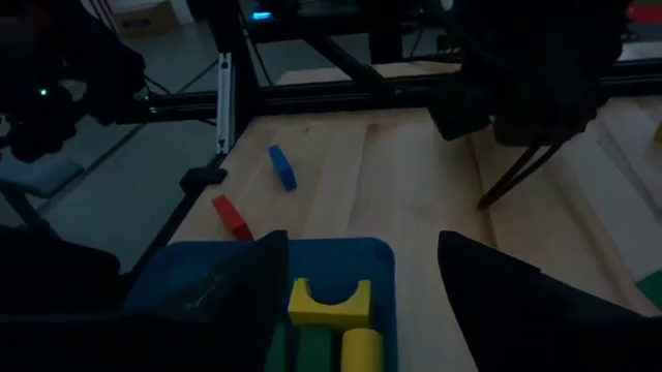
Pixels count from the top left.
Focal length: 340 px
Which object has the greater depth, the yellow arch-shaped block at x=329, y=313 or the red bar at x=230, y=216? red bar
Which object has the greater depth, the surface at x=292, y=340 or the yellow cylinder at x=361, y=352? surface at x=292, y=340
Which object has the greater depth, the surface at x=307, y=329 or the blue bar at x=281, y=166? blue bar at x=281, y=166
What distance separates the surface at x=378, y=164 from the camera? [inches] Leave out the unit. 16.3
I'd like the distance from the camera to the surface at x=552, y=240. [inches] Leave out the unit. 11.6
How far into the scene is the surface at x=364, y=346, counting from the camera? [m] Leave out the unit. 0.216
